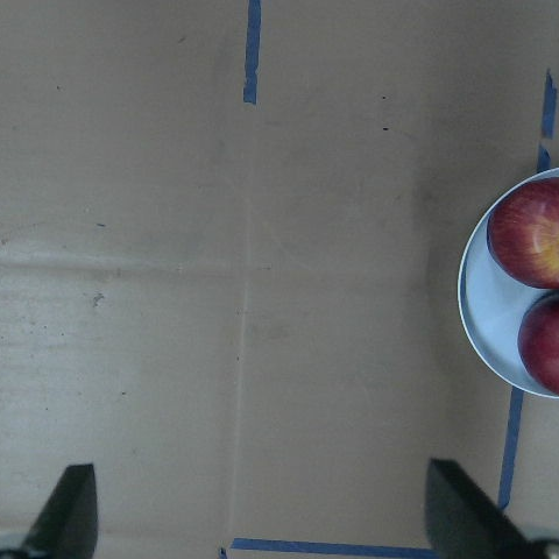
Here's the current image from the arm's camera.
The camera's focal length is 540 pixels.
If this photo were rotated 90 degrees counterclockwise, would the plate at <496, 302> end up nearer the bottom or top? top
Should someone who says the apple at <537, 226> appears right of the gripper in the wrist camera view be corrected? no
